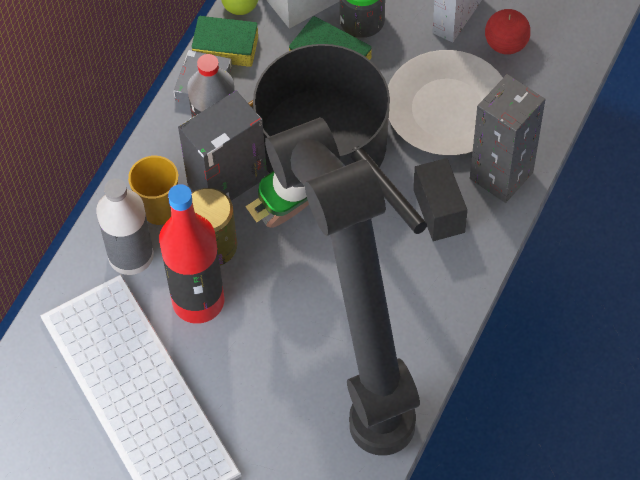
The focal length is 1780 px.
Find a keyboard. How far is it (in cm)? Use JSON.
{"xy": [136, 387], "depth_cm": 249.2}
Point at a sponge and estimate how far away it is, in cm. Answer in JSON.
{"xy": [226, 39], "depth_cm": 274.9}
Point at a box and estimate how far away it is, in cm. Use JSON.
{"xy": [224, 147], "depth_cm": 252.0}
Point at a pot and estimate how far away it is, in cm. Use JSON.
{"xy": [341, 103], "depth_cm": 272.7}
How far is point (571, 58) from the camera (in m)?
2.76
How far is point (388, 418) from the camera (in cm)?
236.5
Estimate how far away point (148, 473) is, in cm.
242.6
